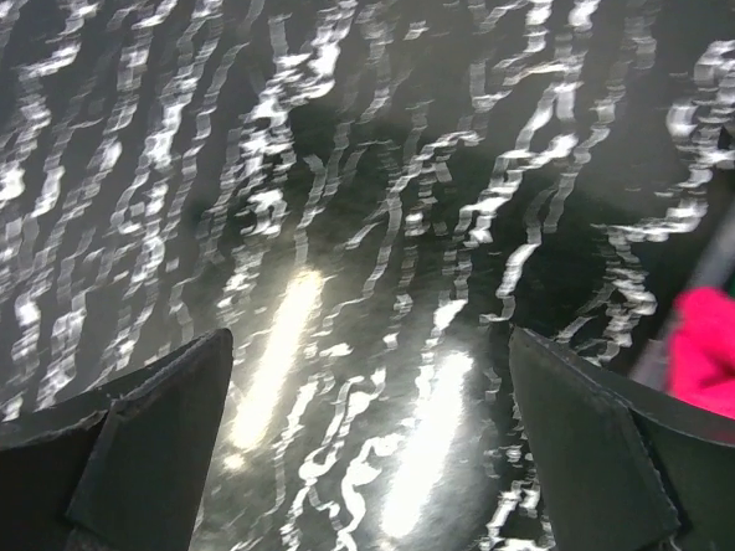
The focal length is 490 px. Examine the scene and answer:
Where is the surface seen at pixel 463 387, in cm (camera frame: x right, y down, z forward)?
(7.9, 9.3, 39.9)

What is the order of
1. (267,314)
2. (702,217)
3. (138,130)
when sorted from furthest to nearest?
1. (138,130)
2. (267,314)
3. (702,217)

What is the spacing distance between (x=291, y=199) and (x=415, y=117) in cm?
13.2

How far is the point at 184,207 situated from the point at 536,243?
0.326 metres

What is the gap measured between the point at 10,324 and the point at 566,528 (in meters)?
0.593

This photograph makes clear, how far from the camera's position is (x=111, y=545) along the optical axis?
0.272 feet

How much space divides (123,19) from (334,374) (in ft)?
1.377

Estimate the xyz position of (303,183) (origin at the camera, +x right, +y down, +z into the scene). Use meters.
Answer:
(-0.058, -0.084, 0.441)

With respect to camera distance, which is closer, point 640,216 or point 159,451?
point 159,451

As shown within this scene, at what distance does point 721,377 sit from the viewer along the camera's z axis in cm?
26.0

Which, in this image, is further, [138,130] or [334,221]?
[138,130]

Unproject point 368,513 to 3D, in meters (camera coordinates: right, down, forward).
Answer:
(0.001, 0.205, 0.416)

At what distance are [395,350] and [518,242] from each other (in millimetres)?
136

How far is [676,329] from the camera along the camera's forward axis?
276 millimetres

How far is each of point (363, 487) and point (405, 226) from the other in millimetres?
227

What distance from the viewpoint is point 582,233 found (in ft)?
1.249

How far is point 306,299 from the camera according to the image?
436 mm

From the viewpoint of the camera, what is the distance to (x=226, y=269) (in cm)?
45.7

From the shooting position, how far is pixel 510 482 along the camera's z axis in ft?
1.271

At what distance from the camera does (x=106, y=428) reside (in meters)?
0.081

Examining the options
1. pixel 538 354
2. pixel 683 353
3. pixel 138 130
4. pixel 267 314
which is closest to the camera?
pixel 538 354

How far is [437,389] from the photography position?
1.327ft

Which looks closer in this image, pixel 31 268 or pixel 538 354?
pixel 538 354
